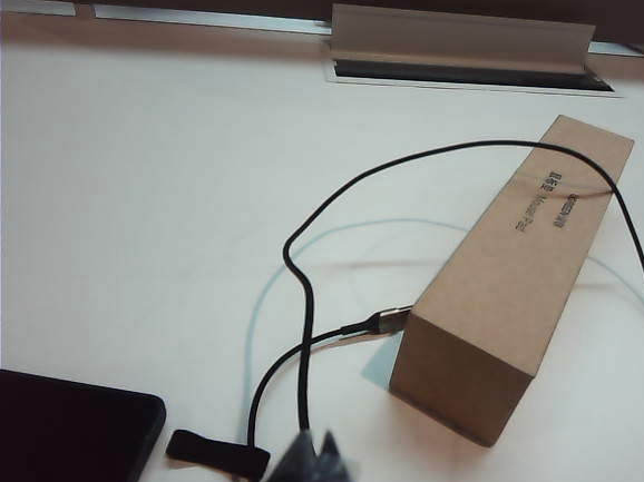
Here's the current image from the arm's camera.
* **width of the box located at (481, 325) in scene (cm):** 6
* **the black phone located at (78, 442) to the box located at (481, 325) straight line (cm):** 20
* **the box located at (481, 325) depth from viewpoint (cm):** 25
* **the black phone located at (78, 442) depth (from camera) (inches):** 10
